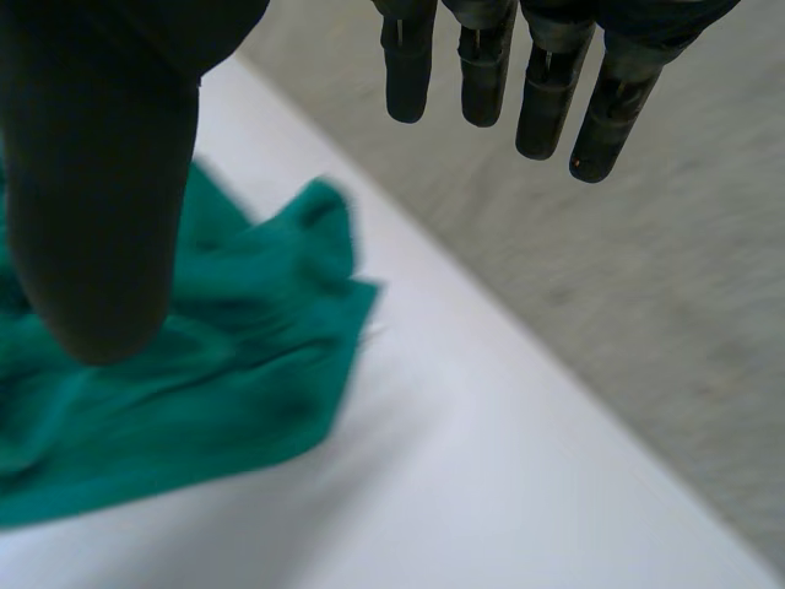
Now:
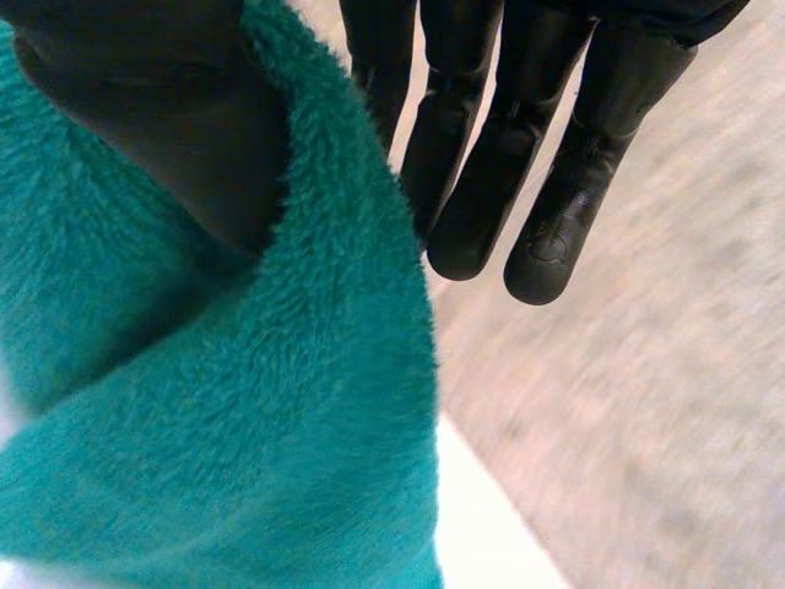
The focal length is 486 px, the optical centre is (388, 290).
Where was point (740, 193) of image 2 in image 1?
out of view
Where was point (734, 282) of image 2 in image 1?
out of view
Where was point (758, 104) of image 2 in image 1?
out of view
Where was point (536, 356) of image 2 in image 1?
[578, 222]
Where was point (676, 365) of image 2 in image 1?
[719, 209]
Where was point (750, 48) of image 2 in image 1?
out of view
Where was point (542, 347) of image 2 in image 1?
[584, 213]
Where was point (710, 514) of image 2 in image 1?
[756, 344]
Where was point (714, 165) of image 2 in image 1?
out of view
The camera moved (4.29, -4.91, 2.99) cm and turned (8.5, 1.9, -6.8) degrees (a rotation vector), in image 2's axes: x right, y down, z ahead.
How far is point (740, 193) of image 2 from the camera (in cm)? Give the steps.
In image 1: out of view, so can't triangulate
Depth by eye ~ 50.8 cm
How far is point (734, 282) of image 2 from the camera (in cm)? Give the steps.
In image 1: out of view, so can't triangulate
Depth by eye ~ 50.8 cm
